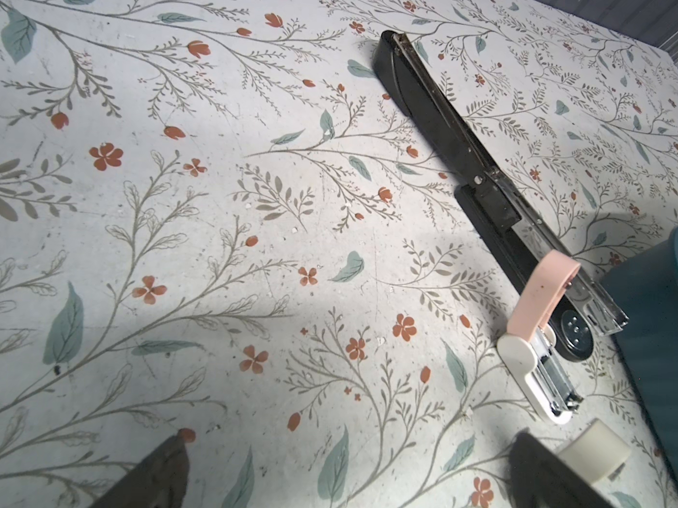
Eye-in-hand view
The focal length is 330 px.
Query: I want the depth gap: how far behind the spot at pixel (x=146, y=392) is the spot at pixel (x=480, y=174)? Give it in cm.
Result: about 10.0 centimeters
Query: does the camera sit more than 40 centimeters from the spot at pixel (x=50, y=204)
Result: no
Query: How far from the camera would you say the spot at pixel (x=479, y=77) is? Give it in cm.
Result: about 35.0 centimeters
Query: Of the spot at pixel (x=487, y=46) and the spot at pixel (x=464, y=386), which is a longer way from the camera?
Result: the spot at pixel (x=487, y=46)
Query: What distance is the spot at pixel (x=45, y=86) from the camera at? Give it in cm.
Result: about 19.6 centimeters
